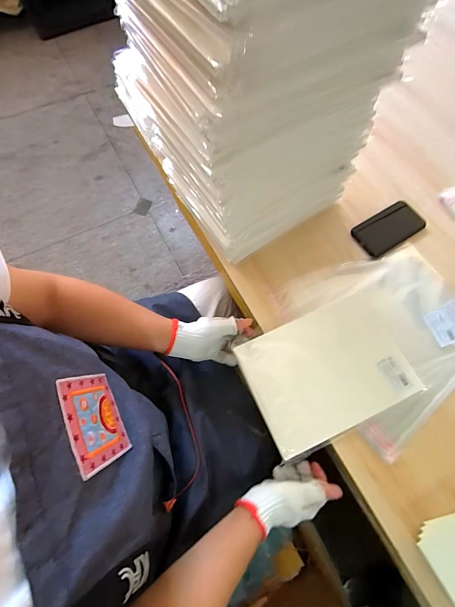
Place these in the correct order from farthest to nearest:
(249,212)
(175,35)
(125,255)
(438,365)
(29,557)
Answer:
(125,255) → (438,365) → (249,212) → (175,35) → (29,557)

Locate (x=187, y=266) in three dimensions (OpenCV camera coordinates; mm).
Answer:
(-193, -179, 1473)

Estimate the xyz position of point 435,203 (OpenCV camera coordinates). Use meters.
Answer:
(0.447, -0.216, 0.656)

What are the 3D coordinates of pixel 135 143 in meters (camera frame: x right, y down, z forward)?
(-0.500, -0.869, 1.657)

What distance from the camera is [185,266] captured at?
1473 mm

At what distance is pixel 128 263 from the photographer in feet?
4.80

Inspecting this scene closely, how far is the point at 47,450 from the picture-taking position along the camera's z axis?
220 mm

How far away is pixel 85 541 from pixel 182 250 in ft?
4.47

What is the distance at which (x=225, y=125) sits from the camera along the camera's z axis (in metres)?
0.29

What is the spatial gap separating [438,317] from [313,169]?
0.35 metres

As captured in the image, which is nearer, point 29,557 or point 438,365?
point 29,557

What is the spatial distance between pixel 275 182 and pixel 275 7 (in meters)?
0.23

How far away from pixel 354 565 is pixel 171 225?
1560 millimetres

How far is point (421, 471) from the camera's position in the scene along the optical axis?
0.46m

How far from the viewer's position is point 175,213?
5.166 feet

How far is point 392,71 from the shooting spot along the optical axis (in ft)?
1.16

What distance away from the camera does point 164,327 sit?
0.47m

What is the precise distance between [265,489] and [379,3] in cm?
55.8

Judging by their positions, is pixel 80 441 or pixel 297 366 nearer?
pixel 80 441

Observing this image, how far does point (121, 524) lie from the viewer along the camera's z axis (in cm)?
23.3

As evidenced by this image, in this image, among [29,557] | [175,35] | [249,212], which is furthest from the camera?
[249,212]

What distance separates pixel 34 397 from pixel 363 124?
0.52 metres

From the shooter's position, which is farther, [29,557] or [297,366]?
[297,366]
